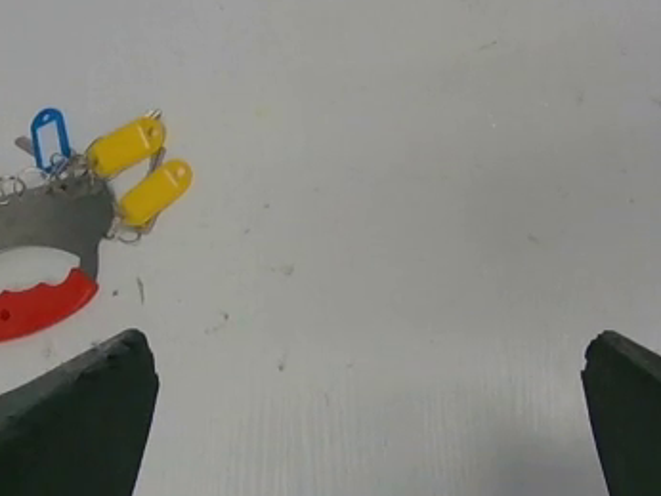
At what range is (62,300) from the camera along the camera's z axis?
0.437 metres

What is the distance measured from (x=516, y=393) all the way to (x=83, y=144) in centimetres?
29.7

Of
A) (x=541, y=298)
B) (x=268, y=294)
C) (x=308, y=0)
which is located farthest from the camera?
(x=308, y=0)

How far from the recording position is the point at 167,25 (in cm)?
46.2

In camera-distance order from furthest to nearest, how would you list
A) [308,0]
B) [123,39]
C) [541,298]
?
1. [123,39]
2. [308,0]
3. [541,298]

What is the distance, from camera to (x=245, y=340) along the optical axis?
0.390 meters

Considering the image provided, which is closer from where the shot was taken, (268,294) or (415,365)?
(415,365)

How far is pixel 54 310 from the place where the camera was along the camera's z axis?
0.437 m

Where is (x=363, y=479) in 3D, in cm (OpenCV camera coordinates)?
(1.6, 11.0, 35.1)

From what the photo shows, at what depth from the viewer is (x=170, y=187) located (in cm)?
42.9

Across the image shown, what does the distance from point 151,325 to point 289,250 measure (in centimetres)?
8.8

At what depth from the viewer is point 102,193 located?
0.445 m

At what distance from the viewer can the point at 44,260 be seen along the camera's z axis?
45.0 cm

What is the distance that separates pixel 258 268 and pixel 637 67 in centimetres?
21.6

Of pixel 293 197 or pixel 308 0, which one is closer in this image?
pixel 293 197

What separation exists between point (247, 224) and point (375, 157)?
7.9 centimetres

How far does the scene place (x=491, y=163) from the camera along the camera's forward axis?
1.203ft

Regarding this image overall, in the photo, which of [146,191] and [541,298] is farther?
[146,191]

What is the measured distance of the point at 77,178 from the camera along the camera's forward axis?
1.489 feet

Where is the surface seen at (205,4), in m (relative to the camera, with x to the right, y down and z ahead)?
(-0.075, -0.147, 0.455)

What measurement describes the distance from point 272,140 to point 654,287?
0.700ft

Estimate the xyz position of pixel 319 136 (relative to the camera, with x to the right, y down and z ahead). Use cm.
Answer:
(-0.5, -6.0, 40.5)

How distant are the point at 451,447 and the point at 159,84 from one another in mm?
271
